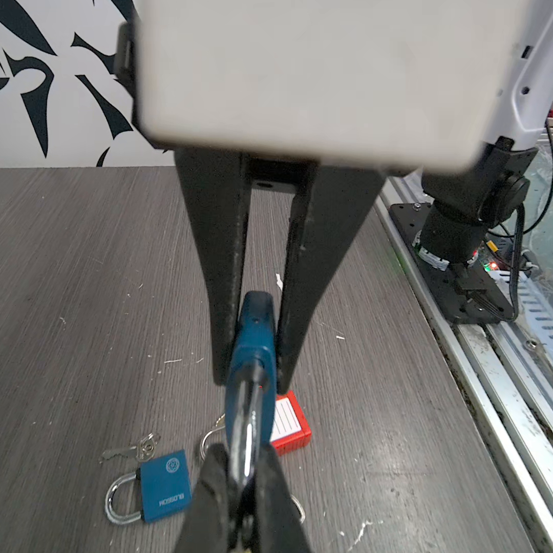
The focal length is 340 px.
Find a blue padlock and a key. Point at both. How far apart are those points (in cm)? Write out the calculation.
Blue padlock: pixel (165, 484), depth ≈ 25.1 cm
Key: pixel (141, 450), depth ≈ 27.9 cm
Gap across the image ≈ 2.7 cm
Depth gap = 27.9 − 25.1 = 2.8 cm
Straight-line distance = √(gap across the image² + depth gap²) = √(2.7² + 2.8²) = 3.9 cm
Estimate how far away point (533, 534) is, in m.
0.249
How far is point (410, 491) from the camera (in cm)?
26.0
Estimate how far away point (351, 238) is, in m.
0.101
